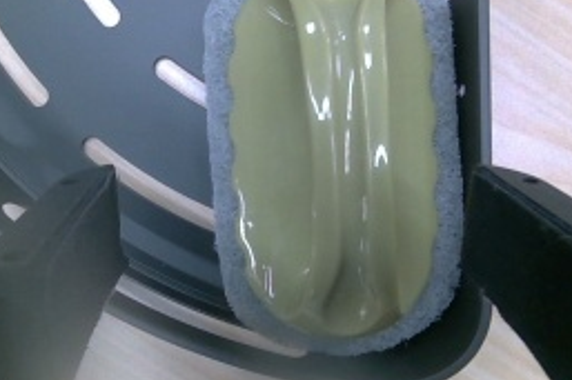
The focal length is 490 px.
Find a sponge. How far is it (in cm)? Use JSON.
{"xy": [339, 225], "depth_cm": 13.6}
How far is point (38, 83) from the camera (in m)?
0.18
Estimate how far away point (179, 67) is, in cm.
18.0
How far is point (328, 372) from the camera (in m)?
0.15
